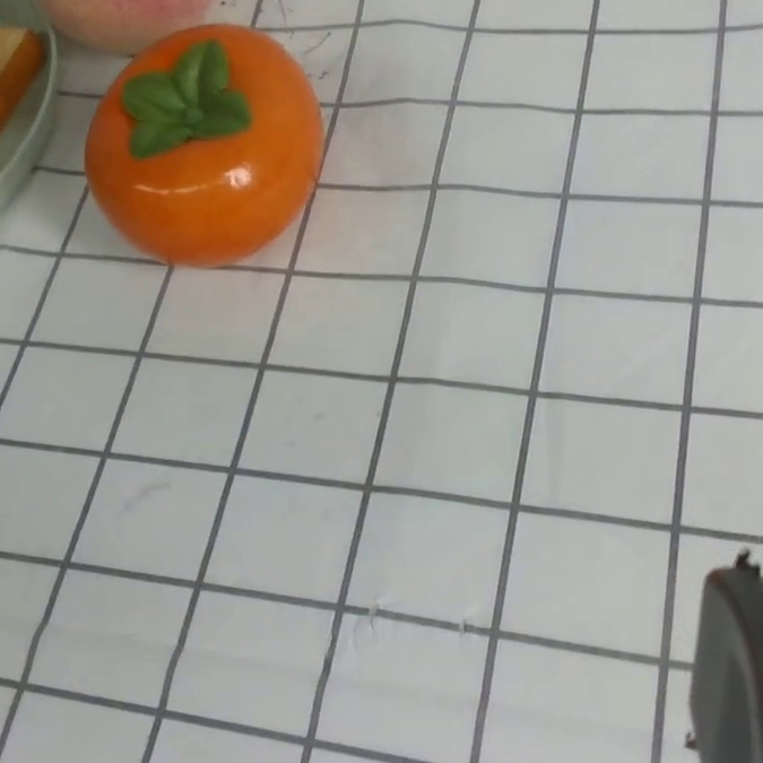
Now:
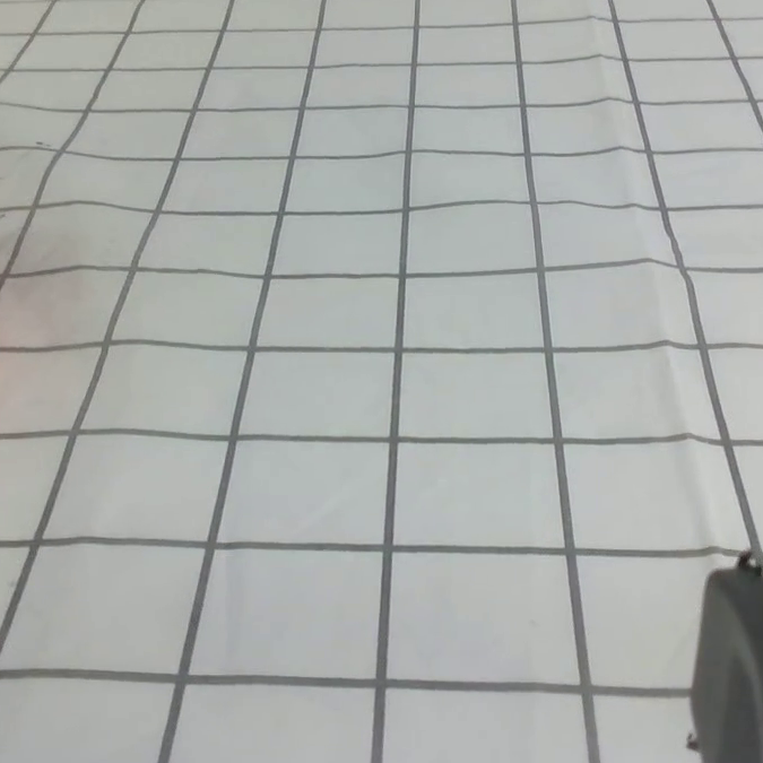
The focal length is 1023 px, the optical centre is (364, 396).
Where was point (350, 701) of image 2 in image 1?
[650, 541]
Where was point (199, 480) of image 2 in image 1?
[521, 332]
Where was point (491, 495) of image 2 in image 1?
out of view
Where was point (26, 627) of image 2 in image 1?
[392, 452]
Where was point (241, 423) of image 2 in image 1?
[556, 276]
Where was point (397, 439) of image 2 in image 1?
[700, 300]
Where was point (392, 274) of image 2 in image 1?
[704, 111]
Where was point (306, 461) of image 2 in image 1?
[616, 319]
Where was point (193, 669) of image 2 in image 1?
[523, 500]
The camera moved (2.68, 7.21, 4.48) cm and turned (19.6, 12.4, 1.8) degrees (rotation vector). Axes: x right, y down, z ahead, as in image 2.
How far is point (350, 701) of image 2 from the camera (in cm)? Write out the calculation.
Match in image 1: (650, 541)
Lens distortion: small
Corrected for the turn = (650, 541) rotated by (-19.6, -12.4, -1.8) degrees = (449, 913)
Disparity in y = 913 - 701 = 212 px
Pixels from centre = 913 - 396 = 517 px
Depth = (focal length × move down - pixels from centre × move ahead) / disparity = (1023 × 7.21 - 517 × 4.48) / 212 = (7375.83 - 2316.16) / 212 = 5059.67 / 212 = 23.9 cm
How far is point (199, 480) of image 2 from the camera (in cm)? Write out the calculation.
Match in image 1: (521, 332)
Lens distortion: small
Corrected for the turn = (521, 332) rotated by (-19.6, -12.4, -1.8) degrees = (301, 688)
Disparity in y = 688 - 480 = 208 px
Pixels from centre = 688 - 396 = 292 px
Depth = (focal length × move down - pixels from centre × move ahead) / disparity = (1023 × 7.21 - 292 × 4.48) / 208 = (7375.83 - 1308.16) / 208 = 6067.67 / 208 = 29.2 cm
